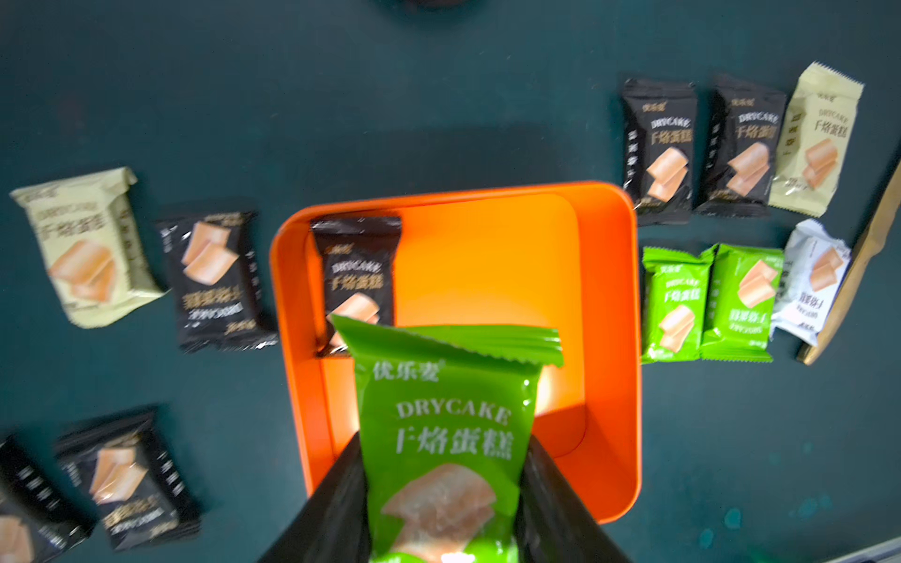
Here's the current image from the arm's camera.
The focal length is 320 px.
Setting something down next to the green packet at [746, 268] but not between the green packet at [746, 268] and the black cookie packet at [211, 256], which side of the green packet at [746, 268] should it go, left or right?
Answer:
Right.
If a laser pointer held at the black cookie packet at [211, 256] put its dot on the green packet at [746, 268], in which direction across the image was it shining, right or left?
Answer:
Right.
